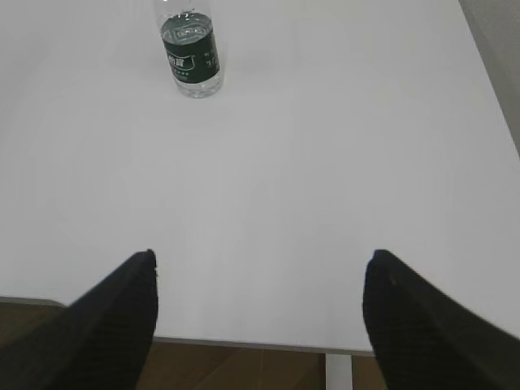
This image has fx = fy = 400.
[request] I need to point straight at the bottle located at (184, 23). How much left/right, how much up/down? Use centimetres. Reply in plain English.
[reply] 7.1 centimeters left and 4.8 centimeters up to line up with the bottle located at (184, 23).
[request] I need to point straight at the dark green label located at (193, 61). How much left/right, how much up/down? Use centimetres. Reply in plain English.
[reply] 6.6 centimeters left and 0.9 centimeters up to line up with the dark green label located at (193, 61).
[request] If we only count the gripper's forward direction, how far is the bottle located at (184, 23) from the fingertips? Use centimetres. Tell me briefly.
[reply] The bottle located at (184, 23): 35.8 centimeters.
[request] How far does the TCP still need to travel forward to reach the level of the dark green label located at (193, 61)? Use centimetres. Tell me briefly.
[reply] About 37.0 centimeters along the axis.
